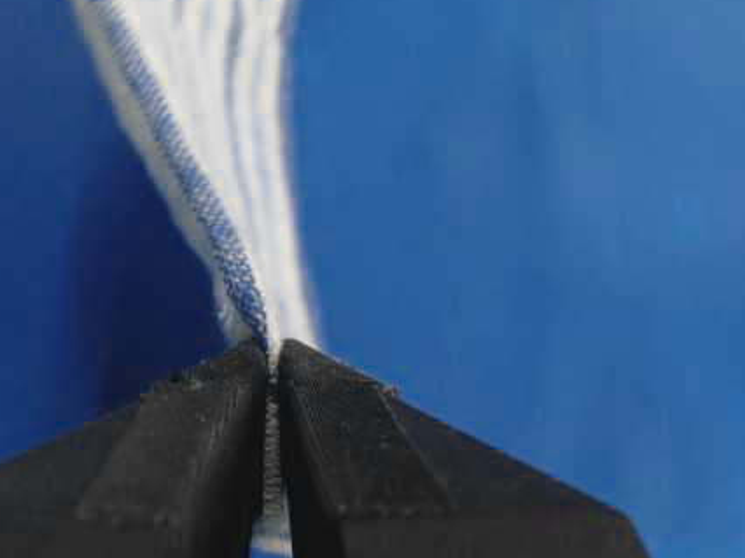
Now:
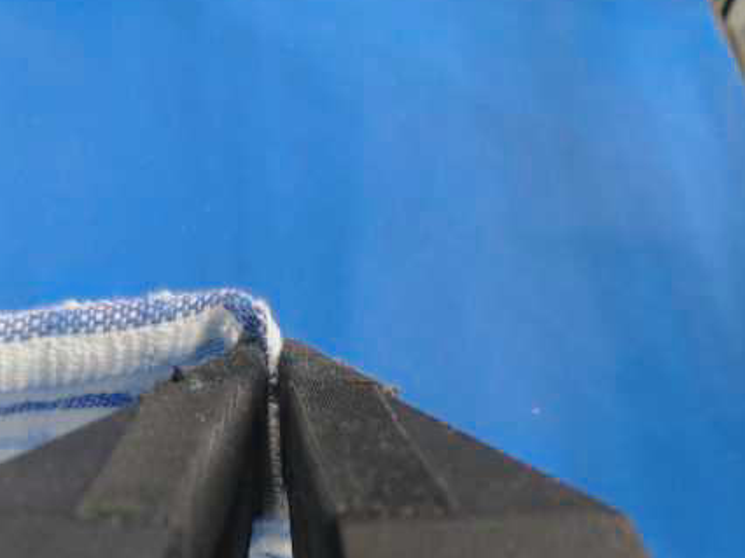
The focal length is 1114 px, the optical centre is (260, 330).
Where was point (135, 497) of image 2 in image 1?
on the gripper
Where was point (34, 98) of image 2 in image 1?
out of view
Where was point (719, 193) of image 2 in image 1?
out of view
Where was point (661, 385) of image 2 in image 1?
out of view
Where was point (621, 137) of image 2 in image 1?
out of view
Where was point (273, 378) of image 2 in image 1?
on the gripper
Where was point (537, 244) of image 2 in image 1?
out of view
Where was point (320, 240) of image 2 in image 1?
out of view
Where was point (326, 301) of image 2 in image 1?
out of view
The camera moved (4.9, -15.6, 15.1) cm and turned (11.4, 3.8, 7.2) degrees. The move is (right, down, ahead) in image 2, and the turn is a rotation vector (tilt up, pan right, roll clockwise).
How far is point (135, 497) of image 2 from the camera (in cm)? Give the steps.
In image 1: it moves with the camera, so can't triangulate
Depth by eye: about 9.6 cm
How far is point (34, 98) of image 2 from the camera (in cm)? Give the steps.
In image 1: out of view, so can't triangulate
Depth by eye: about 37.0 cm
